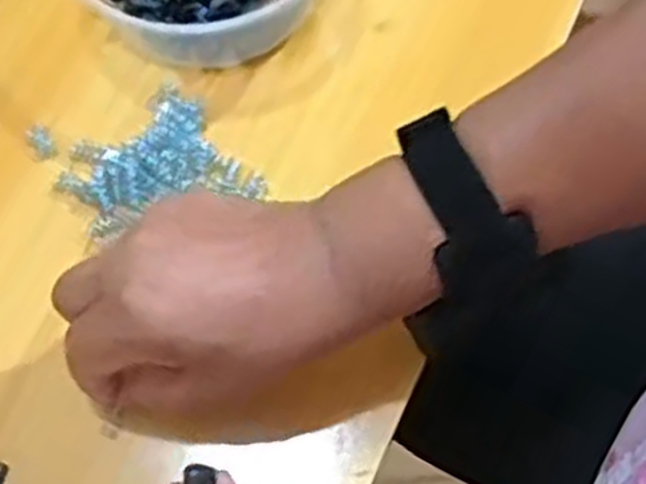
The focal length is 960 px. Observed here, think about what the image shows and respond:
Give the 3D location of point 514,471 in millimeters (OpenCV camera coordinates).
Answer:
(122, 147, 611)

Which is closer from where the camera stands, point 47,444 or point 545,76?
point 545,76

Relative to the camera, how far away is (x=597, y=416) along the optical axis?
1.975ft

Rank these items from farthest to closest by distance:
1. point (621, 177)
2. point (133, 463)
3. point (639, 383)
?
point (639, 383) > point (133, 463) > point (621, 177)

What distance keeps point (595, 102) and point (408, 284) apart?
3.48 inches

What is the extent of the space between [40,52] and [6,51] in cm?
1.8

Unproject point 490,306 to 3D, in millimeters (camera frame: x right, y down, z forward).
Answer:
(103, 41, 598)

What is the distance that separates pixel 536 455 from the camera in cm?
61.1

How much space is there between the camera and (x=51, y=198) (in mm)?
456

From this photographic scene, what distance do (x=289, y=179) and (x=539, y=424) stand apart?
0.260m

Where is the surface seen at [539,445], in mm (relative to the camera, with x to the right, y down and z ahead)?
(138, 131, 611)

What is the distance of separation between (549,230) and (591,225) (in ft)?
0.048

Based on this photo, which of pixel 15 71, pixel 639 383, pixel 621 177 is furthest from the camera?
pixel 639 383

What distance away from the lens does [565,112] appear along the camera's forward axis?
0.327 meters

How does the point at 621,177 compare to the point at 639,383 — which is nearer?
the point at 621,177

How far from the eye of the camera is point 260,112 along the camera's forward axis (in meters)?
0.476

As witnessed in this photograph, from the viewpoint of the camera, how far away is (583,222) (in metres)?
0.340

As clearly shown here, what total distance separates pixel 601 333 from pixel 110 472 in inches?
12.81

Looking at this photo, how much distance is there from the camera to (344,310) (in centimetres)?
34.9

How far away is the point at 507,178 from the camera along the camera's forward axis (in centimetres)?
33.9

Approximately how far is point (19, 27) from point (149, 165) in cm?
11.4

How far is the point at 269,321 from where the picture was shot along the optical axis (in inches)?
13.54
